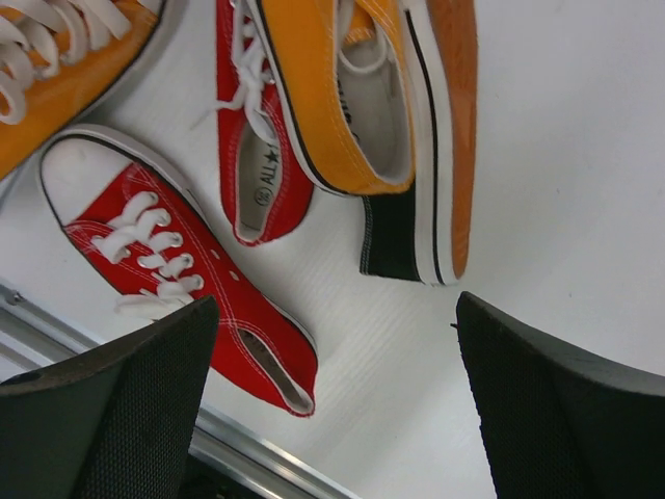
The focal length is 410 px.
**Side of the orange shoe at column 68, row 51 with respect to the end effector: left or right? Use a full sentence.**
The side of the gripper that the orange shoe at column 68, row 51 is on is the left.

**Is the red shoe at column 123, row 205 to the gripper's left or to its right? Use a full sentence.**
To bring the tool in line with the red shoe at column 123, row 205, nudge it left.

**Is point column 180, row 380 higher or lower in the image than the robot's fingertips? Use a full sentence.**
In the image, point column 180, row 380 appears lower than the robot's fingertips.

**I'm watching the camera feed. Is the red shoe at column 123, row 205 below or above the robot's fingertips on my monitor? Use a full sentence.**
In the image, the red shoe at column 123, row 205 is above the robot's fingertips.

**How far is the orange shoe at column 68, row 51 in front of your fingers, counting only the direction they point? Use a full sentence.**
For the fingertips to be even with the orange shoe at column 68, row 51, the arm must advance 150 mm.

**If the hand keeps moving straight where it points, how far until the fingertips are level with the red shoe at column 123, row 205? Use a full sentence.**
Along the tool axis, the red shoe at column 123, row 205 sits beyond the tool tip by 112 mm.

